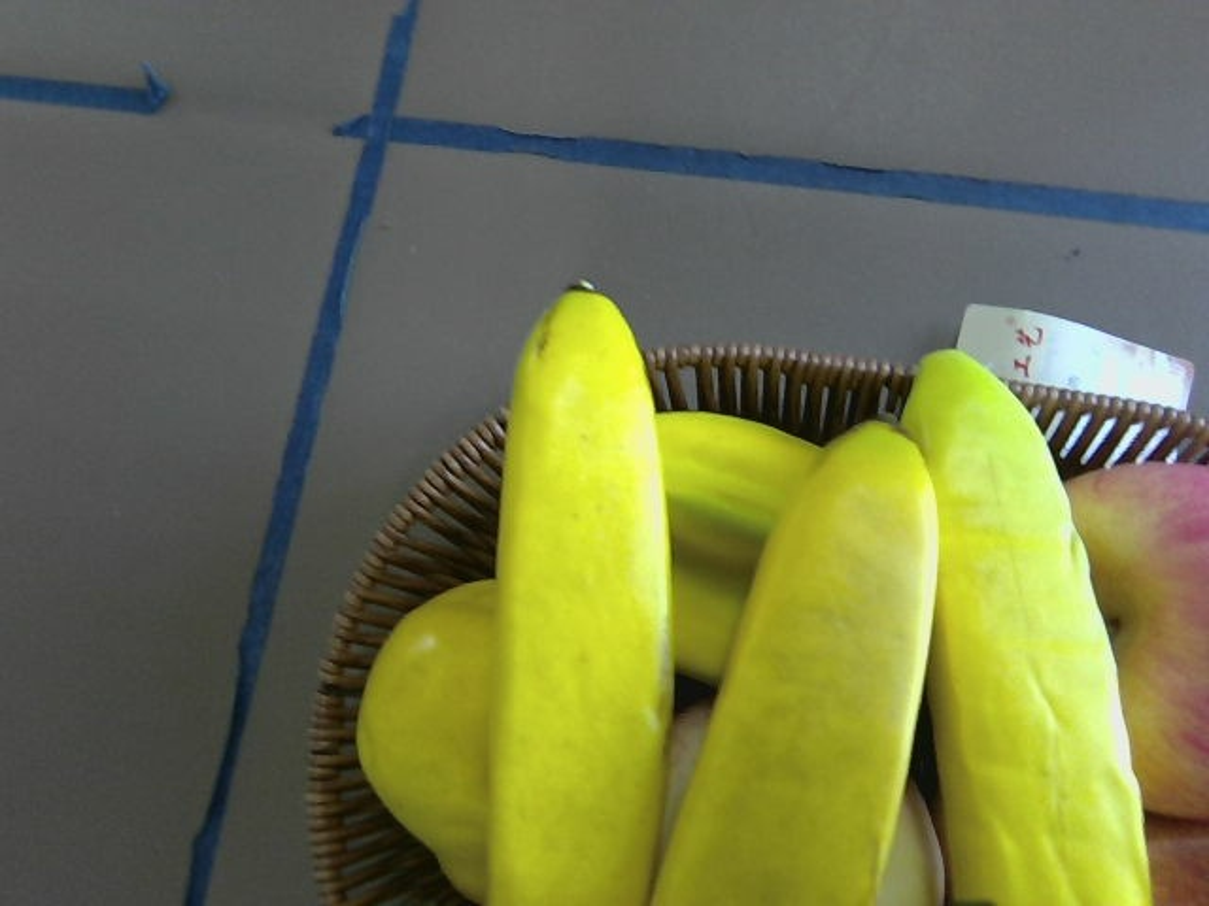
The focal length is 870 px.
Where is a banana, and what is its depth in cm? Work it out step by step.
Pixel: (580, 703)
Edge pixels: (499, 596), (667, 599)
Apparent size = √((667 − 499)² + (599 − 596)²) = 168 px
True size ≈ 3.4 cm
Distance from the camera = focal length × true size ÷ apparent size = 870 × 3.4 ÷ 168 = 17.6 cm
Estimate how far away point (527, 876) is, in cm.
16.9
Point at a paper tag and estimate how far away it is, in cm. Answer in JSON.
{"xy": [1030, 348], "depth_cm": 26.7}
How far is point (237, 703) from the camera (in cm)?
29.8
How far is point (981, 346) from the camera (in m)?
0.27
